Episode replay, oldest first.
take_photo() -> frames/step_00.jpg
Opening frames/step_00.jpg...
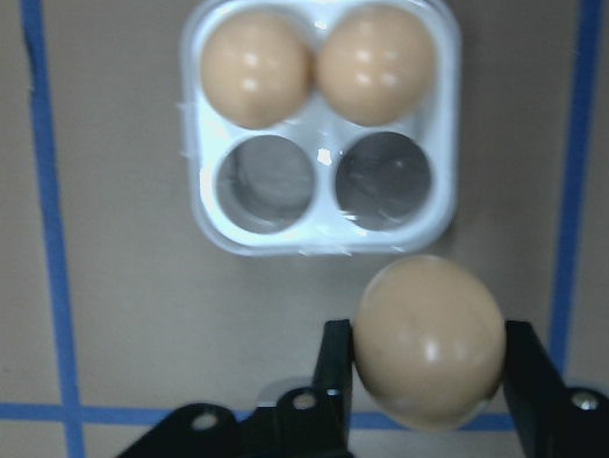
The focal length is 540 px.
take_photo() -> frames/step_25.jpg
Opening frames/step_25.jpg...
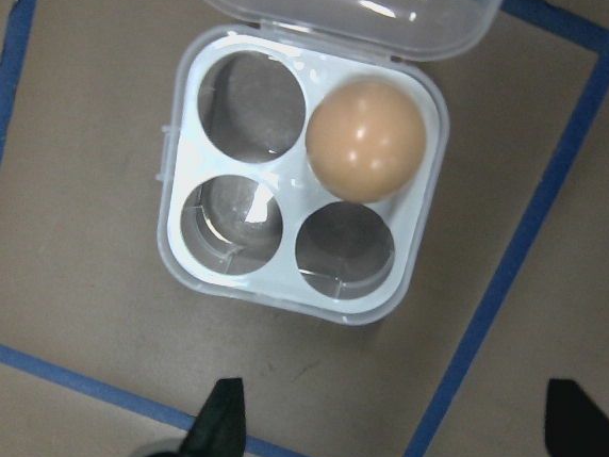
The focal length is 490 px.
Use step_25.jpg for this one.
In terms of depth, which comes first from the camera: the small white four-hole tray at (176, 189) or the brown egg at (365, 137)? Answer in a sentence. I'd say the brown egg.
